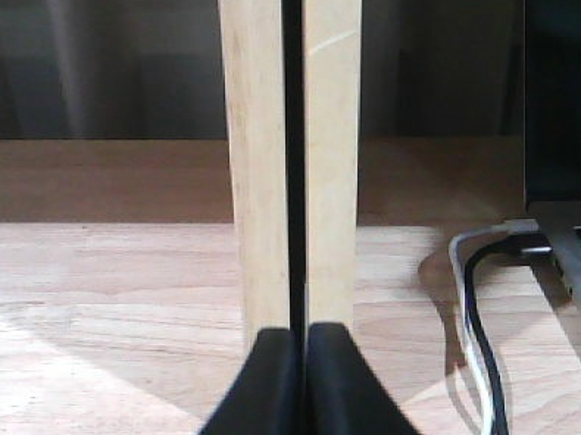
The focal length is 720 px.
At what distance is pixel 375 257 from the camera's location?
16.52 inches

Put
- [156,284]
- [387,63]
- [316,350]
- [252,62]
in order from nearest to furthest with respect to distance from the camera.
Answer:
[316,350] → [252,62] → [156,284] → [387,63]

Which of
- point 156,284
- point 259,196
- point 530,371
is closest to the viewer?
point 259,196

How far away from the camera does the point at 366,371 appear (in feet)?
0.329

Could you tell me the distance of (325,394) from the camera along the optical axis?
9.3 centimetres

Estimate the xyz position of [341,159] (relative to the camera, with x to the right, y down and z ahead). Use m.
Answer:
(0.017, -0.019, 0.238)

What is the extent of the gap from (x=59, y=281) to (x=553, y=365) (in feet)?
0.848

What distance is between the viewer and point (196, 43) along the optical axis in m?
0.632

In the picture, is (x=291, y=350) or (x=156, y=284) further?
(x=156, y=284)

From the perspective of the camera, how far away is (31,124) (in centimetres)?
66.6

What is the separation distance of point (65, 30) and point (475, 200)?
1.232ft

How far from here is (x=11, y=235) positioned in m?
0.443

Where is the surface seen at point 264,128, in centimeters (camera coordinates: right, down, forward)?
(-0.8, -2.8, 23.0)

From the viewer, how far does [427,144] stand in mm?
550

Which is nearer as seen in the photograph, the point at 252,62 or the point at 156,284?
the point at 252,62

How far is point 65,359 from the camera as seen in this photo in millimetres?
348

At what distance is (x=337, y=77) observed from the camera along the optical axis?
0.225 m

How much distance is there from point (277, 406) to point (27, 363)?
287 millimetres

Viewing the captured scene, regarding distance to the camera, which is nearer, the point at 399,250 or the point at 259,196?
the point at 259,196

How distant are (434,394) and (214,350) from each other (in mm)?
104

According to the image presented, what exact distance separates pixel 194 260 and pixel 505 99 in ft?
1.138

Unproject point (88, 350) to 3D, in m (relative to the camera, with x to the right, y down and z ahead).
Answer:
(-0.097, 0.064, 0.353)
